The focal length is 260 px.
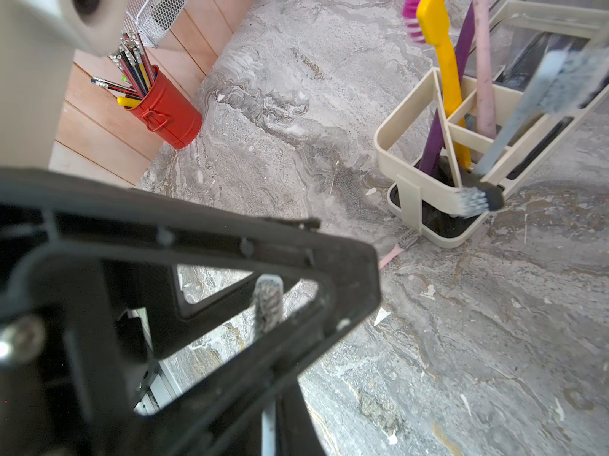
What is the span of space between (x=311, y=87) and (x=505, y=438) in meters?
0.442

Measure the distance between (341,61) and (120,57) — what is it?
0.346 metres

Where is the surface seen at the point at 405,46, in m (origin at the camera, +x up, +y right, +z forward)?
(0.237, 0.137, 0.376)

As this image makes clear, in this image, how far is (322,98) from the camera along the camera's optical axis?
404 millimetres

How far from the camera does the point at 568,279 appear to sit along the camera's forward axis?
0.234 meters

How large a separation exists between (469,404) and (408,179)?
17.8 cm

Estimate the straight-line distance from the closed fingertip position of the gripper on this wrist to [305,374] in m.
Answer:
0.208

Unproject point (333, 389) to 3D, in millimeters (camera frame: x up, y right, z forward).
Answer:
(-151, 27, 264)

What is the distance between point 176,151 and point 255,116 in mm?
204

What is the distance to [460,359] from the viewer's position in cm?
23.9

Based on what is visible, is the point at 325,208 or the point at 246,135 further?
the point at 246,135

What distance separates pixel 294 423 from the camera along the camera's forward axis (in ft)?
0.192

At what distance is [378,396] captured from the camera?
0.817 feet

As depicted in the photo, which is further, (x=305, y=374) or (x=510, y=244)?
(x=305, y=374)

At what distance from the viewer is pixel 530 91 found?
0.109 m

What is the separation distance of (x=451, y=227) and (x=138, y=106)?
19.70 inches

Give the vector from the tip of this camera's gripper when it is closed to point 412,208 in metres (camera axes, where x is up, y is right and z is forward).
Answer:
(0.066, 0.105, 0.145)

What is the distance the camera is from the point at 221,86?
535 mm

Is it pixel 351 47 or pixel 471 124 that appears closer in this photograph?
pixel 471 124

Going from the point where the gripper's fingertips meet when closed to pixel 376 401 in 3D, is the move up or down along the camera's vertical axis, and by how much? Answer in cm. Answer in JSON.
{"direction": "down", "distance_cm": 10.0}

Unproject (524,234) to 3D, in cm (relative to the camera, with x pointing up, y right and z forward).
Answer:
(-0.5, 19.2, 25.4)

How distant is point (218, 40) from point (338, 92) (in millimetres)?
380

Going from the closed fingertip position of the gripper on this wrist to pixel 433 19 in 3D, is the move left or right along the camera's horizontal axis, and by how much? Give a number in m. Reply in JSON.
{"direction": "right", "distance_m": 0.078}

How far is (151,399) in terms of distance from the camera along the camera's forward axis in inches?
13.29

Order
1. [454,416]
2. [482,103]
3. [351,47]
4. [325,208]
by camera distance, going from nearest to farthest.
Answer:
[482,103] → [454,416] → [325,208] → [351,47]

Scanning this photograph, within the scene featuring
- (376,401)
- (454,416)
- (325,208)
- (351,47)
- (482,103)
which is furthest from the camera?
(351,47)

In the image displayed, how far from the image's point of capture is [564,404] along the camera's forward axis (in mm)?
212
